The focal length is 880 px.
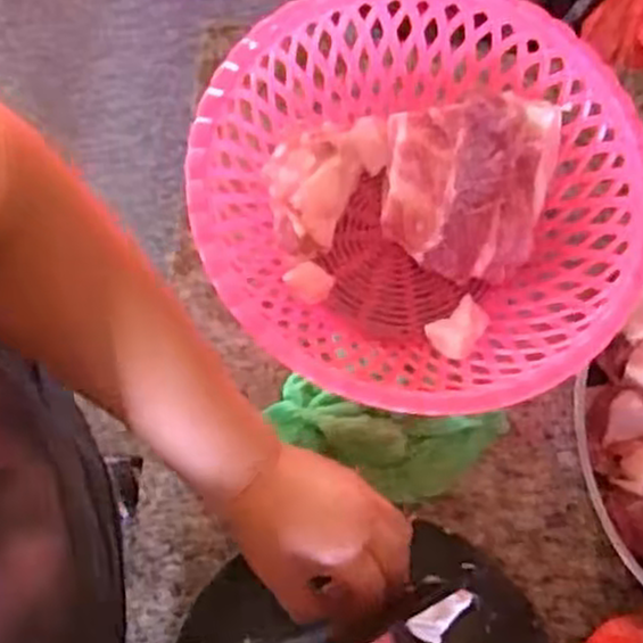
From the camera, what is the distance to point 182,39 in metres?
1.513

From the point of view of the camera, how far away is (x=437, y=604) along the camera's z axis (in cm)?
56.0

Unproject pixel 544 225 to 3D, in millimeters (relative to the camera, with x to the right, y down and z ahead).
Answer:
(165, -70, 674)

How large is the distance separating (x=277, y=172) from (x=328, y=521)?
0.895ft

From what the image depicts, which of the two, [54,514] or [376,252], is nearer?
[54,514]

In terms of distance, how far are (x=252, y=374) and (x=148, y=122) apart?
37.50 inches

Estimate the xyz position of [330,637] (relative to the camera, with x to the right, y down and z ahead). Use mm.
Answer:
(5, 204, 553)

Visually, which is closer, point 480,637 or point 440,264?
point 480,637

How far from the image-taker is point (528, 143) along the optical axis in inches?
25.32

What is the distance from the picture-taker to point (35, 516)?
1.166 ft

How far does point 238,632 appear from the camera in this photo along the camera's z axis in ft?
1.844

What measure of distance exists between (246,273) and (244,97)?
0.122 meters

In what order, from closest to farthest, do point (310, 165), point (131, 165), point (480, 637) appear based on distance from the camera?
point (480, 637)
point (310, 165)
point (131, 165)

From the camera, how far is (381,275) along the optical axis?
66.5cm

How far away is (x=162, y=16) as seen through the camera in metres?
1.525

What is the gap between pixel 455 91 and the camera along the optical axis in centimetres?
69.4

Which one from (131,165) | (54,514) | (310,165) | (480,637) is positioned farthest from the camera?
(131,165)

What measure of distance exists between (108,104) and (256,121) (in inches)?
36.86

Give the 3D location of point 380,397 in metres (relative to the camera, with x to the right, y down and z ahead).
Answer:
(0.036, 0.048, 0.543)

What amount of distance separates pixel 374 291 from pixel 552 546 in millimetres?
225

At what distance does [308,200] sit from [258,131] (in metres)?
0.062

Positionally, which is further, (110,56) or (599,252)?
(110,56)

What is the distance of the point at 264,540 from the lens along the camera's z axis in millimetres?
509
